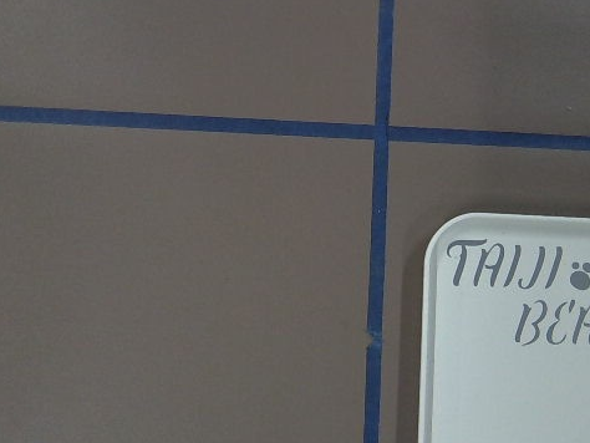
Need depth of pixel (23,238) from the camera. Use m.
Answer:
0.373 m
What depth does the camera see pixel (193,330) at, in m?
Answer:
0.373 m
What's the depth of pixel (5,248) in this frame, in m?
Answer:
0.372 m
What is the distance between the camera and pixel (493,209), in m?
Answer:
0.382 m
